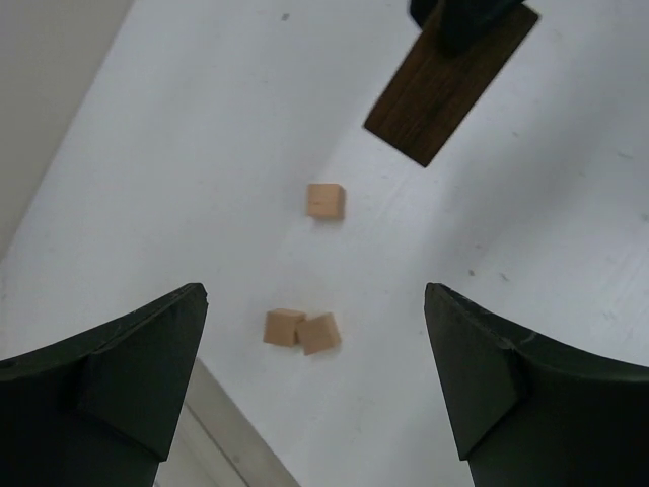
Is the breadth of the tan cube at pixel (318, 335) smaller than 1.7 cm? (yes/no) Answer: no
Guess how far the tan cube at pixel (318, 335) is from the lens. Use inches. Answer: roughly 14.2 in
